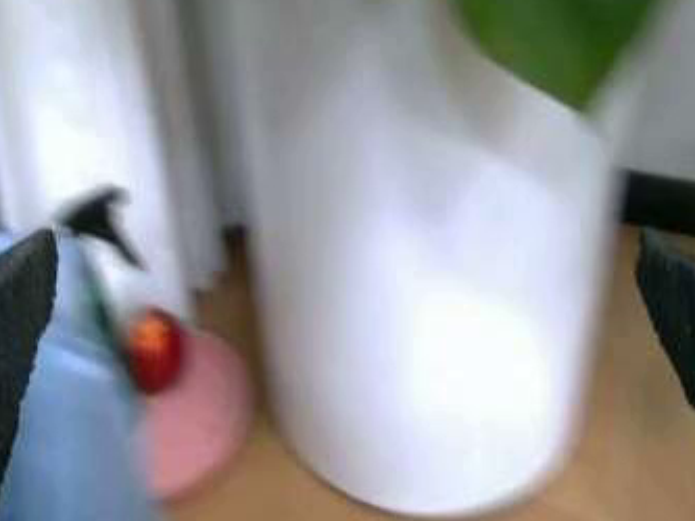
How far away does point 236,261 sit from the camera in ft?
3.184

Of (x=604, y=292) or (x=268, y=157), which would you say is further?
(x=604, y=292)

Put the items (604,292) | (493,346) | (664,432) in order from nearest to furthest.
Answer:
(493,346) → (664,432) → (604,292)

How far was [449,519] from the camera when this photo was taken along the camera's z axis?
2.187 feet

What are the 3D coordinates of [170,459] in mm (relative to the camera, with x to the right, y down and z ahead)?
(-193, 161, 719)

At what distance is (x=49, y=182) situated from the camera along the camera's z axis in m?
0.721

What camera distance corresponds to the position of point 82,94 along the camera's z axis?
0.694 metres

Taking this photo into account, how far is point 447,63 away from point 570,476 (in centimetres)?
37.4

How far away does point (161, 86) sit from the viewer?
2.479 ft

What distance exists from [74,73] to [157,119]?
0.343ft

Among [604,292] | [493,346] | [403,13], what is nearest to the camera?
[403,13]

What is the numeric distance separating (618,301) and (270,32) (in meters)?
0.552

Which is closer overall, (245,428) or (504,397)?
(504,397)

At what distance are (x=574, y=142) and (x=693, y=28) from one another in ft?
1.551

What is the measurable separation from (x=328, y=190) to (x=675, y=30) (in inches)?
22.65

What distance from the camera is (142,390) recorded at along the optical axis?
759mm

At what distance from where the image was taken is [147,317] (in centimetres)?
75.3

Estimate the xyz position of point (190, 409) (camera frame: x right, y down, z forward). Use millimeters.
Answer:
(-181, 129, 767)

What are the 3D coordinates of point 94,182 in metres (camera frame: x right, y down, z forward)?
(-0.282, -0.065, 0.730)

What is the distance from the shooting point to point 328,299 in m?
0.598

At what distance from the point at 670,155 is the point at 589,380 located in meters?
0.318

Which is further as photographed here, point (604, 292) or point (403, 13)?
point (604, 292)

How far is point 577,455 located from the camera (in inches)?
28.18
